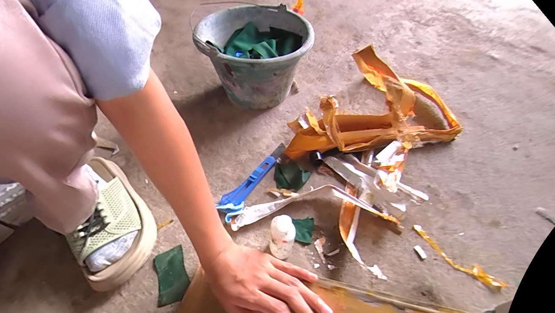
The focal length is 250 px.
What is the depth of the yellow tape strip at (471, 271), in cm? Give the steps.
Endpoints: (412, 226), (503, 287)
Physical size: about 17.2 cm
Apparent size = sqrt((503 - 412)^2 + (287 - 226)^2) = 110 px
Distance from the camera = focal length * physical size / apparent size = 250 * 17.2 / 110 = 39.1 cm
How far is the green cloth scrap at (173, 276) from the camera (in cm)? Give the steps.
Endpoints: (169, 249), (174, 302)
Physical size: about 7.9 cm
Apparent size = sqrt((174 - 169)^2 + (302 - 249)^2) = 53 px
Distance from the camera = focal length * physical size / apparent size = 250 * 7.9 / 53 = 37.3 cm
